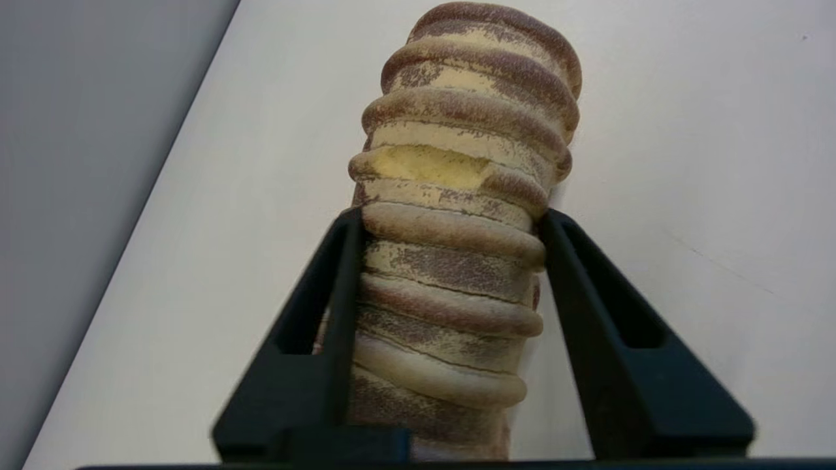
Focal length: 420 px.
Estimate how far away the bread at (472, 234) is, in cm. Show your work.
Actual size ≈ 4.9 cm
Edges: (363, 215), (543, 247)
Apparent size = √((543 − 363)² + (247 − 215)²) = 183 px
Distance from the camera = focal length × actual size / apparent size = 420 × 4.9 / 183 = 11.2 cm
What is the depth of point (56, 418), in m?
0.18
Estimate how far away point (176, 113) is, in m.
0.19
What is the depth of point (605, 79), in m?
0.16
